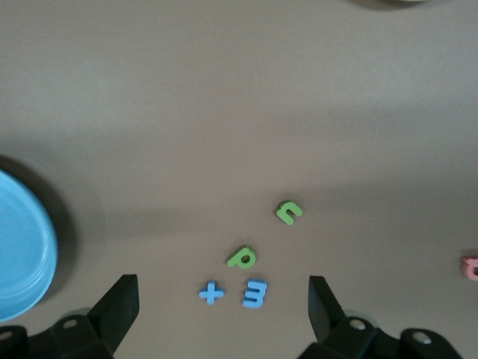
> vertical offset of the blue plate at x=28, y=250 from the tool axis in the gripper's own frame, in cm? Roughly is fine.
3 cm down
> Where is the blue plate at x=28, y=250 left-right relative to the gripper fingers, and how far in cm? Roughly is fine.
24 cm to the left
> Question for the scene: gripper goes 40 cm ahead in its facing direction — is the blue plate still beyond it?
no
